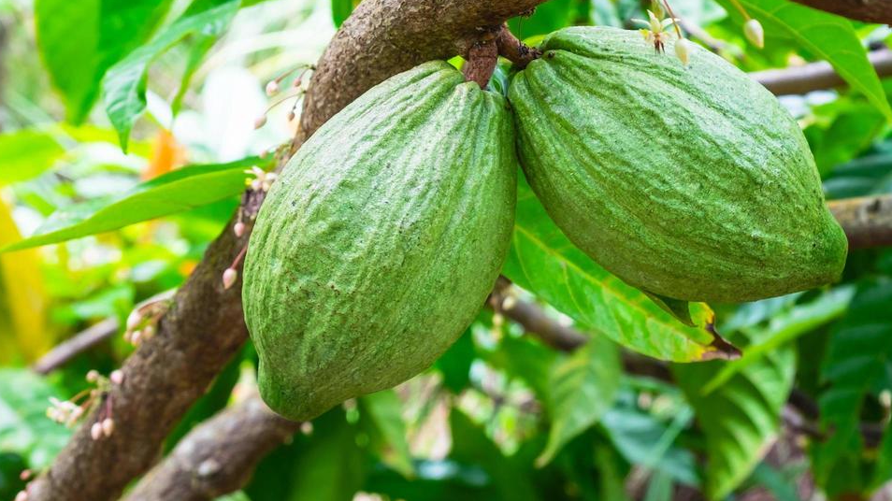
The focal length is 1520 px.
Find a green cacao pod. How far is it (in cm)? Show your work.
Position in the image: (379, 239)
Opposite edges: (277, 410), (472, 83)
Apparent size = sqrt((472 - 277)^2 + (410 - 83)^2) = 381 px
Actual size: about 14.6 cm
Depth = focal length * actual size / apparent size = 1520 * 14.6 / 381 = 58.2 cm
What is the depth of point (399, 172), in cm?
58.0
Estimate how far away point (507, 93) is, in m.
0.632
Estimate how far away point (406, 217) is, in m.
0.573
